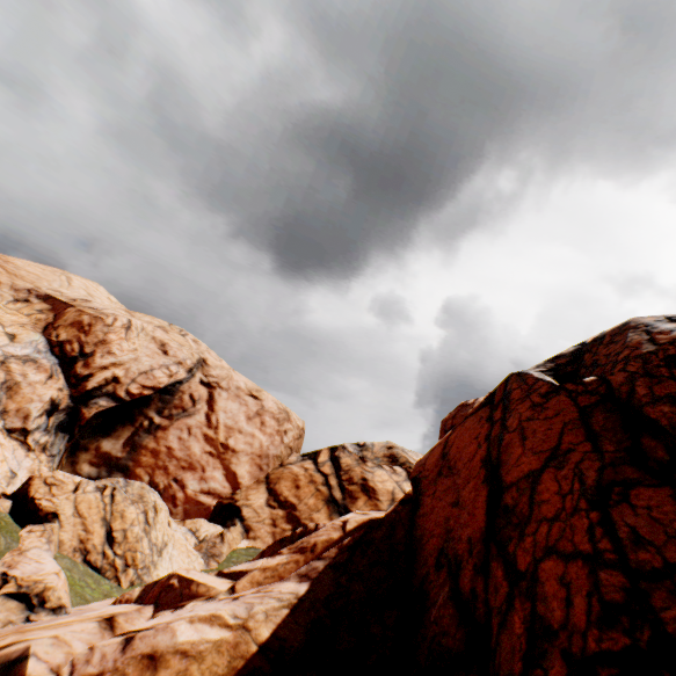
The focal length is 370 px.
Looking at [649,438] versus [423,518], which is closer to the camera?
[649,438]

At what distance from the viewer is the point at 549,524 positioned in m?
8.19

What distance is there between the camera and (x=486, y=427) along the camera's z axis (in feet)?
42.6

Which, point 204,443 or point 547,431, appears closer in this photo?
point 547,431

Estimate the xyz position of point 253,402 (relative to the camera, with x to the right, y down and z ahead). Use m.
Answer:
(-9.59, 7.42, 42.79)

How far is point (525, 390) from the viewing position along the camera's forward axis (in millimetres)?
12076

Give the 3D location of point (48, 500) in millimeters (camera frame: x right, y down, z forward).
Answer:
(-16403, 9213, 21753)

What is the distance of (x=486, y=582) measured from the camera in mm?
9097

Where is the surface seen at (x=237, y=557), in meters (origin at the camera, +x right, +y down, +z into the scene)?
(-7.66, 16.76, 28.95)

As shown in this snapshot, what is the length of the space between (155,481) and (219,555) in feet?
34.6

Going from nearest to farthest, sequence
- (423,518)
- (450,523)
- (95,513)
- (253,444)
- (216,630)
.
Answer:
(216,630), (450,523), (423,518), (95,513), (253,444)

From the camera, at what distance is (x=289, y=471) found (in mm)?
40061

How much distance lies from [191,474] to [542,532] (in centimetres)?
3463

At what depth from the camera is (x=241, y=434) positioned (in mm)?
40236

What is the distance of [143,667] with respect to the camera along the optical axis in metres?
8.85

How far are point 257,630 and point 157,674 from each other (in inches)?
93.2

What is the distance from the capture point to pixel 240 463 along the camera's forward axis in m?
38.8

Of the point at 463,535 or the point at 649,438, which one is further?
the point at 463,535

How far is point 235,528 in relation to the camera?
3259 centimetres

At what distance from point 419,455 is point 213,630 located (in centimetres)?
4262

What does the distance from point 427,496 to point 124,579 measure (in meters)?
18.3

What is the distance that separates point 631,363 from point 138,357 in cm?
3672

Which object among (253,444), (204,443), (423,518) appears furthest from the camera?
(253,444)
